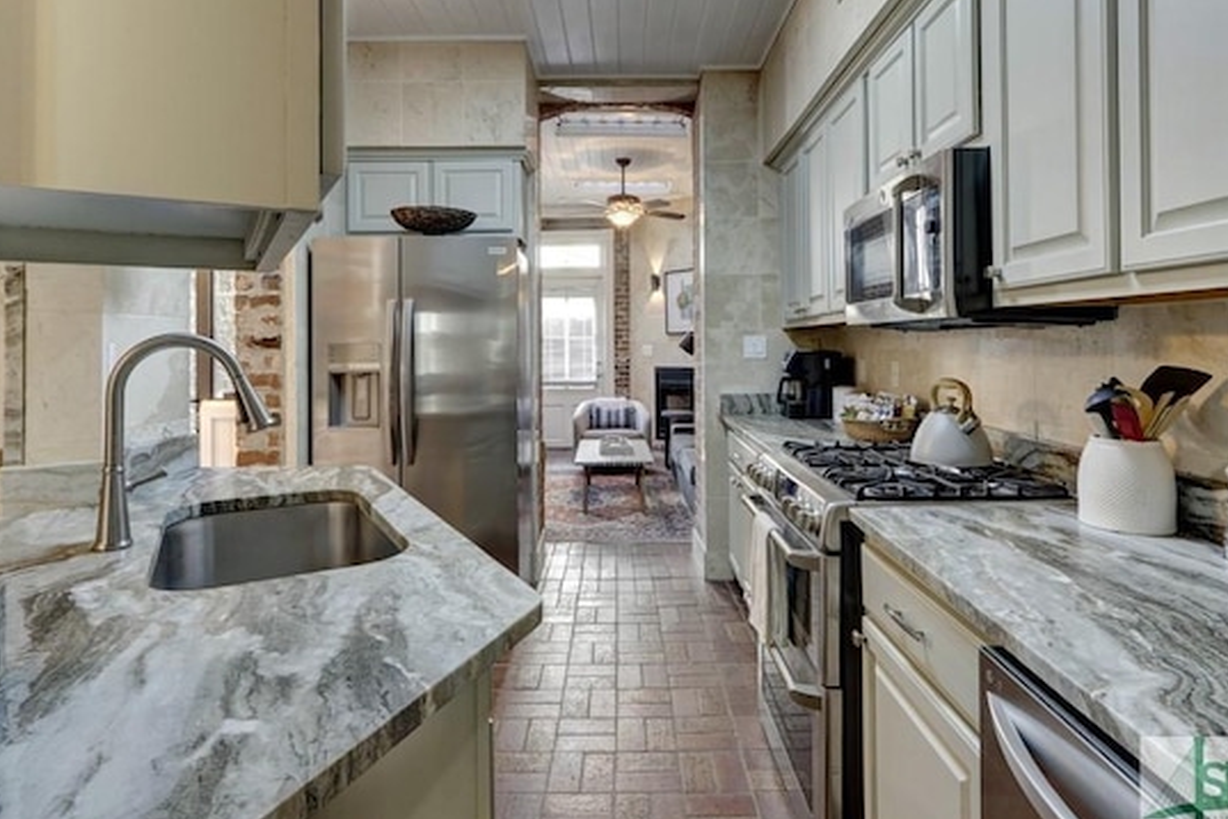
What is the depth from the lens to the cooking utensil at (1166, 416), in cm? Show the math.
Edges: (1182, 398), (1148, 439)
Actual size across the view ≈ 10.8 cm
Size in the image = √((1182 − 1148)² + (439 − 398)²) = 53 px
Focal length ≈ 670 px
Depth = focal length × actual size / size in the image = 670 × 10.8 / 53 = 136.5 cm
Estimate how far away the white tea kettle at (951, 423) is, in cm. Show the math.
Edges: (951, 377), (951, 469)
Actual size across the view ≈ 27.1 cm
Size in the image = 469 − 377 = 92 px
Depth = focal length × actual size / size in the image = 670 × 27.1 / 92 = 197.4 cm
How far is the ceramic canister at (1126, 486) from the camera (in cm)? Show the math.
Edges: (1075, 491), (1177, 491)
Actual size across the view ≈ 20.2 cm
Size in the image = 1177 − 1075 = 102 px
Depth = focal length × actual size / size in the image = 670 × 20.2 / 102 = 132.7 cm
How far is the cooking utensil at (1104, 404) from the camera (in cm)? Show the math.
Edges: (1112, 377), (1112, 438)
Actual size across the view ≈ 12.7 cm
Size in the image = 438 − 377 = 61 px
Depth = focal length × actual size / size in the image = 670 × 12.7 / 61 = 139.5 cm
